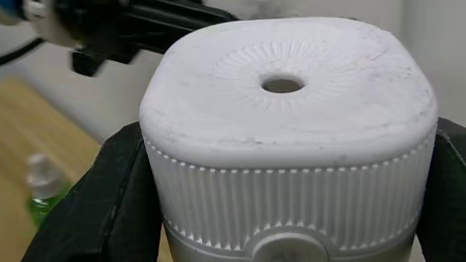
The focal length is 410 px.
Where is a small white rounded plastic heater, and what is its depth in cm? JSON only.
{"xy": [290, 128], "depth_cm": 6.6}
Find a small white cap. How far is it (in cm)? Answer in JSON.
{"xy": [46, 180], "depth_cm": 35.6}
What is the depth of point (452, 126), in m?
0.08
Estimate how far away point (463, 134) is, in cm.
7.9
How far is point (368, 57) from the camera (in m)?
0.09
